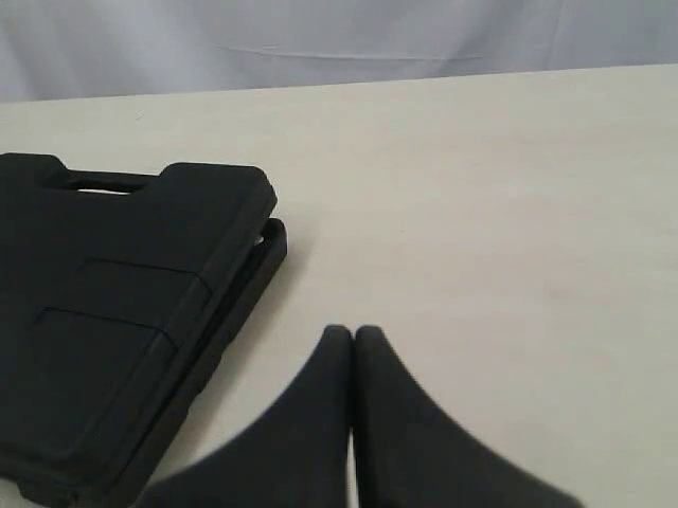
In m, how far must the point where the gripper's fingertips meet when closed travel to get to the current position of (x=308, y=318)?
0.235

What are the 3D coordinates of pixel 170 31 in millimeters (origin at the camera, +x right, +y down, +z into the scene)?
(-286, -344, 895)

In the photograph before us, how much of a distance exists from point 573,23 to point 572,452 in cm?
68.8

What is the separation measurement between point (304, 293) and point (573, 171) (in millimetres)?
252

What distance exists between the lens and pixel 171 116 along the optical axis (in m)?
0.659

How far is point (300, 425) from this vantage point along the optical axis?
0.243 feet

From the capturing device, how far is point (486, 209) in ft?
1.380

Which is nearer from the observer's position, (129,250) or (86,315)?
(86,315)

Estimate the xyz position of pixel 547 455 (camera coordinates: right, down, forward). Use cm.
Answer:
(10.3, 11.0, 26.1)

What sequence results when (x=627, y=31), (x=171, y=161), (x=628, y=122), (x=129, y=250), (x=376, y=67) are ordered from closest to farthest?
(x=129, y=250), (x=628, y=122), (x=171, y=161), (x=627, y=31), (x=376, y=67)

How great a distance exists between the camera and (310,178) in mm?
493

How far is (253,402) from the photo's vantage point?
0.308 metres

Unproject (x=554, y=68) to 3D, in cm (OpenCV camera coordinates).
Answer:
(33.0, -25.2, 80.4)

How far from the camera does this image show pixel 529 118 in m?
0.527

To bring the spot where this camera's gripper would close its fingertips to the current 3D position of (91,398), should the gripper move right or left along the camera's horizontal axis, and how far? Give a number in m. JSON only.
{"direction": "left", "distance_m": 0.113}

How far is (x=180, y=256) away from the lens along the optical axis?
30.8 centimetres

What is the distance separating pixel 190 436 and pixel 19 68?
970 mm

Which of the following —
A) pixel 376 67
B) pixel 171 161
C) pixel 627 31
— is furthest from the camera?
pixel 376 67

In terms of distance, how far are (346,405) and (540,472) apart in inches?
8.33

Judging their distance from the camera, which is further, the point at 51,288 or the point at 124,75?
the point at 124,75

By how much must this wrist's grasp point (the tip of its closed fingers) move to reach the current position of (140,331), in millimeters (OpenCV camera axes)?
(-102, 16, 146)

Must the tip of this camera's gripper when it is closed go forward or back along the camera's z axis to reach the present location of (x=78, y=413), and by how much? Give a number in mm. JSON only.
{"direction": "forward", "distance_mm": 113}

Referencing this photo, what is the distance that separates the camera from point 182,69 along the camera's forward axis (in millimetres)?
933

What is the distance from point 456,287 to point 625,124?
0.269 m

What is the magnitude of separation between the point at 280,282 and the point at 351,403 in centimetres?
29.1

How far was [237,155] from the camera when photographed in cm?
55.3
